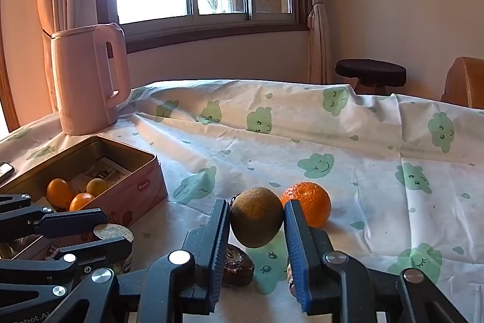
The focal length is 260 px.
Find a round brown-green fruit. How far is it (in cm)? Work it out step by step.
Pixel: (257, 213)
Endpoints: (256, 187), (256, 247)
Size in pixels = 247 - 187 = 60 px
True size ~ 2.8 cm
Depth = focal length * true size / size in pixels = 260 * 2.8 / 60 = 12.1 cm
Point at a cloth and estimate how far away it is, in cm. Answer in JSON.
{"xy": [406, 169], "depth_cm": 29.0}
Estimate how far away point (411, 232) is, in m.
0.20
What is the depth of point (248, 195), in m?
0.12
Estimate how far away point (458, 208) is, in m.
0.21
